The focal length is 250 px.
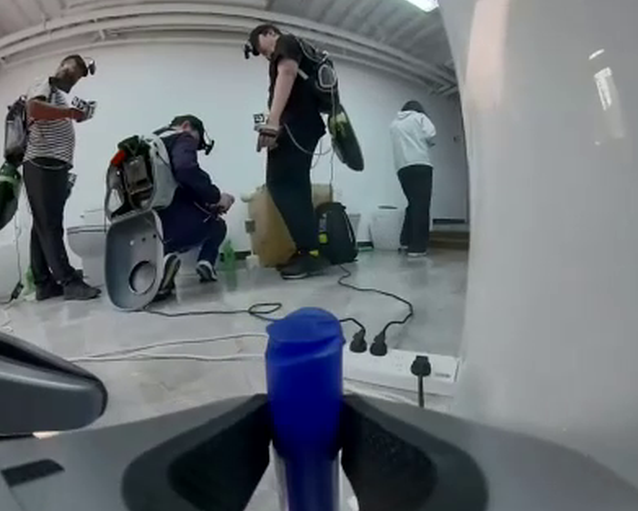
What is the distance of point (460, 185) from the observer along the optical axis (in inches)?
158.69

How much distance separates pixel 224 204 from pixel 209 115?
1.662 m

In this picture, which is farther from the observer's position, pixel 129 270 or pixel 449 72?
pixel 449 72

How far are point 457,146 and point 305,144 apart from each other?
12.513 ft

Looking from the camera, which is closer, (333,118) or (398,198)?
(333,118)

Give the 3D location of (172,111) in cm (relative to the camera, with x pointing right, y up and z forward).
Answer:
(-146.5, 148.4, 209.5)

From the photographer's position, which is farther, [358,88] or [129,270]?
[358,88]

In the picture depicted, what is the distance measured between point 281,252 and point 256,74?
2131 mm

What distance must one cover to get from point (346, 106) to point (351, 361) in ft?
10.669

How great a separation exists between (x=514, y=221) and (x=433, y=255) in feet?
7.311

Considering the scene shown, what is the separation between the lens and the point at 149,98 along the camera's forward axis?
1.974 m

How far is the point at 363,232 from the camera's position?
124.04 inches

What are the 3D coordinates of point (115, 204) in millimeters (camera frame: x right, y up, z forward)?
(-965, 257, 959)

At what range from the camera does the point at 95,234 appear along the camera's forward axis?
1311 millimetres

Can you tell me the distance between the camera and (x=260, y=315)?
0.771 meters

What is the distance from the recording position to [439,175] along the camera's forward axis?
12.279 ft

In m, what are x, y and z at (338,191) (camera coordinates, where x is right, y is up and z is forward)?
(0.240, 0.774, 2.957)

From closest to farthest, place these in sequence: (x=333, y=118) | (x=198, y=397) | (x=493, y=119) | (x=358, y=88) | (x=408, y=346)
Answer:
(x=493, y=119) < (x=198, y=397) < (x=408, y=346) < (x=333, y=118) < (x=358, y=88)

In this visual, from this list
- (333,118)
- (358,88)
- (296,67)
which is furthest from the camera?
(358,88)

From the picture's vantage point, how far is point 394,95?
3.217 m

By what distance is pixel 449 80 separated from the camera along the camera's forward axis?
3.213 metres

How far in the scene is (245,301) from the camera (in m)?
0.954

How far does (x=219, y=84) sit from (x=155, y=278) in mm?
2384
